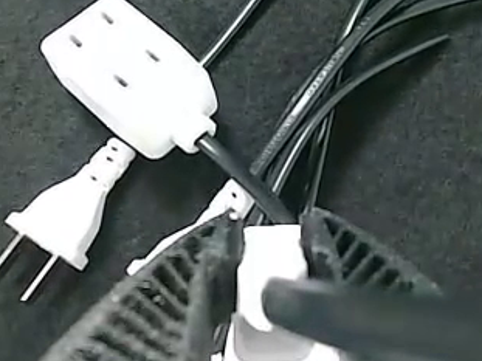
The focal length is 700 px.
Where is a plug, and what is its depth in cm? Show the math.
Pixel: (62, 220)
Endpoints: (44, 193), (86, 250)
Size in the image = sqrt((86 - 44)^2 + (250 - 193)^2) = 71 px
True size: about 2.0 cm
Distance = focal length * true size / size in the image = 700 * 2.0 / 71 = 19.7 cm
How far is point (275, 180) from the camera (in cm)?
19.5
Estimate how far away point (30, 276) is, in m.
0.201
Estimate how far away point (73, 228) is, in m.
0.195
